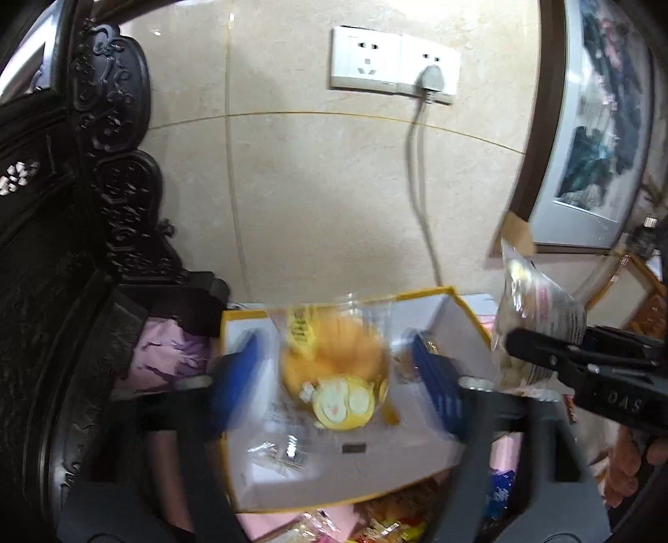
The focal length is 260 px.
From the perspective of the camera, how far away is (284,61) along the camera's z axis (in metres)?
0.232

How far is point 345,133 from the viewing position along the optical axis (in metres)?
0.301

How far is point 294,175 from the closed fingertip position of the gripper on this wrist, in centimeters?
25.9

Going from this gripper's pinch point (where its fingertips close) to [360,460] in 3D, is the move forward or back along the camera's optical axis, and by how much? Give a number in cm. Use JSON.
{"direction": "forward", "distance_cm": 12.2}

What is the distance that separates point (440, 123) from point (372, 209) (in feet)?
0.545

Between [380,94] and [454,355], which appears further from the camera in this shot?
[454,355]

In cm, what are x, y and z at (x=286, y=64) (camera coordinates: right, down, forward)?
(-5.7, -24.2, 23.5)

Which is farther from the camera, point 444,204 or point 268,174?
point 444,204

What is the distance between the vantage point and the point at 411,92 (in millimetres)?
265

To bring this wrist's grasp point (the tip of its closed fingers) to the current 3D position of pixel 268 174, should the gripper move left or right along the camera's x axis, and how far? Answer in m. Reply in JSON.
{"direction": "left", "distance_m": 0.088}

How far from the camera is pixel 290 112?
27.6 cm

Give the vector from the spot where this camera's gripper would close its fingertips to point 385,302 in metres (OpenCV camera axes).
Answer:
(0.070, 0.014, 0.204)

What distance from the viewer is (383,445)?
0.887 feet

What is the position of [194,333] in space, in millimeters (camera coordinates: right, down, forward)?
(-237, 116, 382)

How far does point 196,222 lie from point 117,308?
0.624 feet

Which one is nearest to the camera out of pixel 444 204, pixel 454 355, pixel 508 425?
pixel 508 425

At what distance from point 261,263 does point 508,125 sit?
0.472 m

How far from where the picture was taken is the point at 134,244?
0.269 metres

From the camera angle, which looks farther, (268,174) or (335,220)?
(335,220)

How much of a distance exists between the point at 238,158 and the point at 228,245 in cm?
14.3

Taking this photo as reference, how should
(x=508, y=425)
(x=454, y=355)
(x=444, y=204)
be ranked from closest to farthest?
(x=508, y=425)
(x=454, y=355)
(x=444, y=204)

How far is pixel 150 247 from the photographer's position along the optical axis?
0.908 ft

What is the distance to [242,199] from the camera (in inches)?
13.43

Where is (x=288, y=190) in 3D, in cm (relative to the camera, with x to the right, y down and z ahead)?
(-6.3, -10.5, 34.3)

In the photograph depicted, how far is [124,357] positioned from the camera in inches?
10.15

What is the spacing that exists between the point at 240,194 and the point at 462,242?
0.387 m

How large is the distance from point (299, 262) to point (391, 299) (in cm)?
16.8
